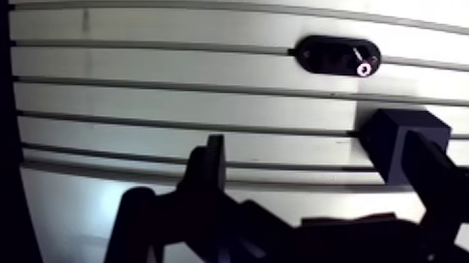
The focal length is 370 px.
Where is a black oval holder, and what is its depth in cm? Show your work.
Location: (335, 55)
Edges: (292, 52), (381, 59)
Size in pixels = √((381 − 292)² + (59 − 52)²) = 89 px
True size ≈ 11.0 cm
Distance from the camera = focal length × true size ÷ size in pixels = 370 × 11.0 ÷ 89 = 45.7 cm
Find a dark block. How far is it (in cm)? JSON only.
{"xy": [382, 132], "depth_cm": 43.2}
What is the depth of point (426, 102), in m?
0.464
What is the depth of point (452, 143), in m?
0.477
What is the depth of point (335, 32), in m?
0.435
